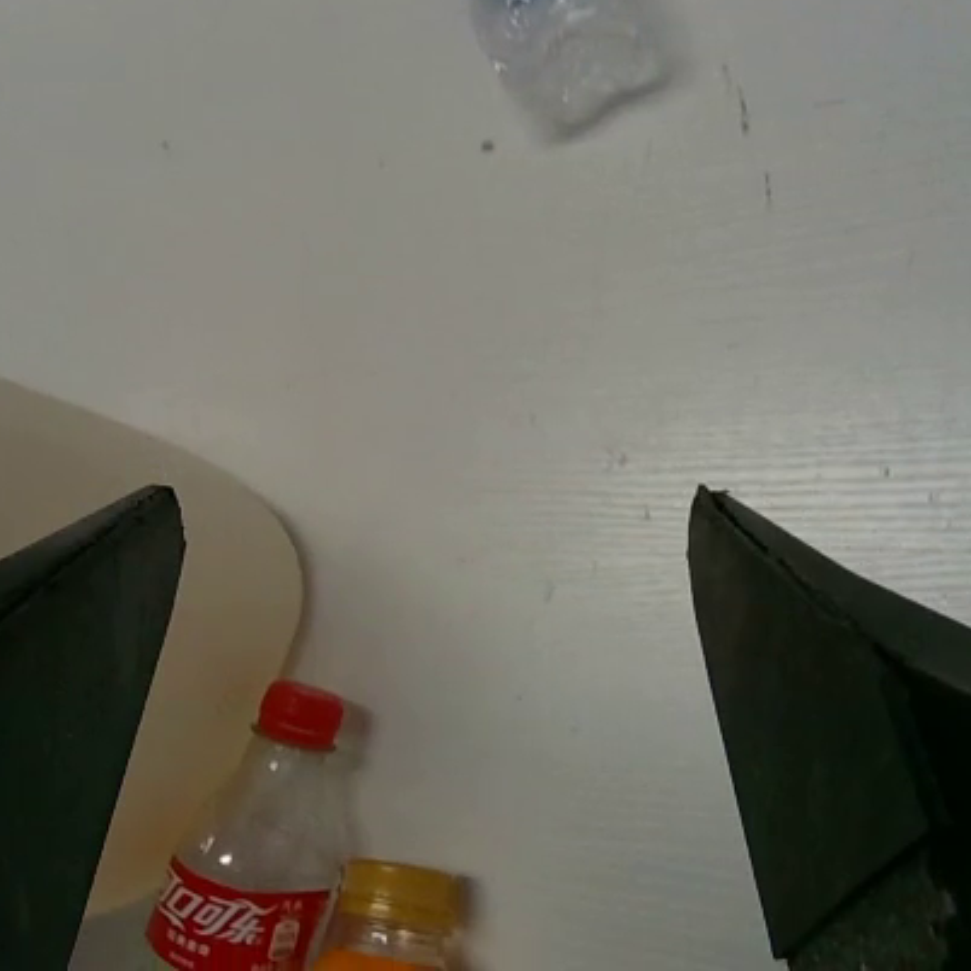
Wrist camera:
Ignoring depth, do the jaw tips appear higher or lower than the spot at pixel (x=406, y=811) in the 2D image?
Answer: higher
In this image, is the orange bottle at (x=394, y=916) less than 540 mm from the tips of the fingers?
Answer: yes
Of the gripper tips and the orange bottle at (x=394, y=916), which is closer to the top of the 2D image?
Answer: the gripper tips
